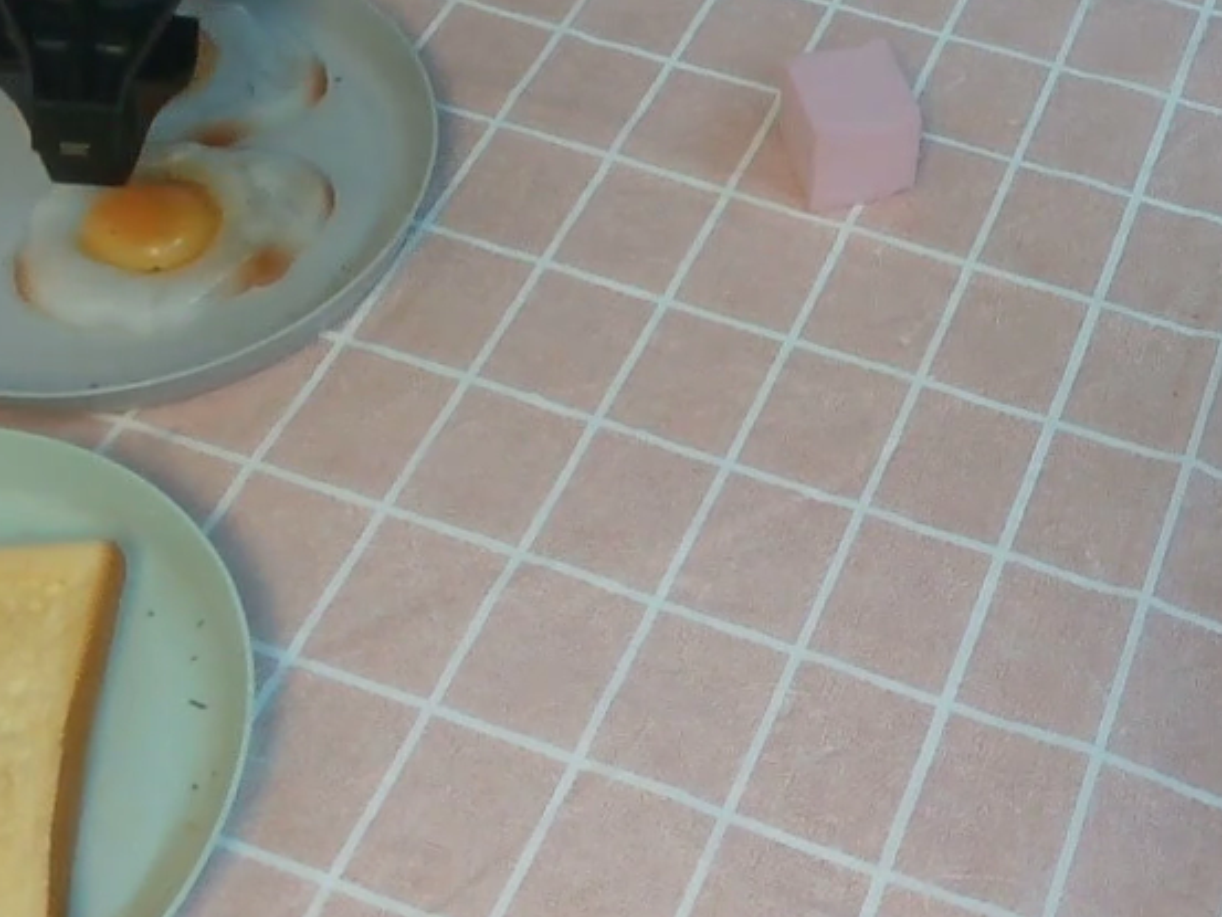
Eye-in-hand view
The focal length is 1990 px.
The arm sets a ruler down so it separates the egg at pixel 140,250 from the pink cube at pixel 847,124. Which side of the ruler is the egg at pixel 140,250 on in the image, left or right? Left.
Which way, leftward or rightward in the camera's view, must the egg at pixel 140,250 be slid to knock into the pink cube at pixel 847,124? Rightward.
